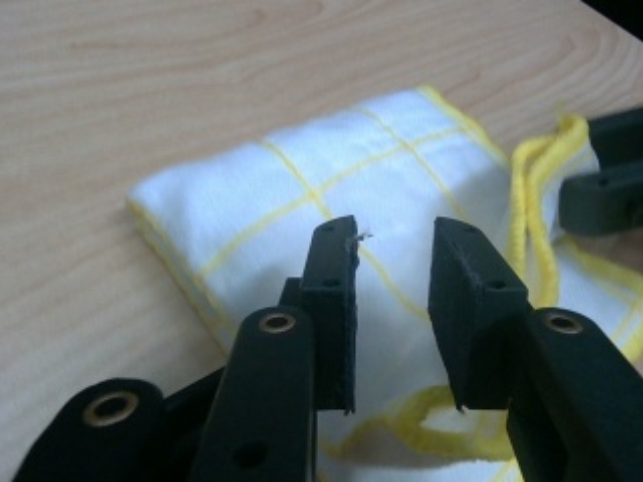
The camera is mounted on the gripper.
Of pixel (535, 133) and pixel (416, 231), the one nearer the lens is pixel (416, 231).
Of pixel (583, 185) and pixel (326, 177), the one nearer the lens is pixel (583, 185).
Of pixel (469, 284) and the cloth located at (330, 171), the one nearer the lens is pixel (469, 284).
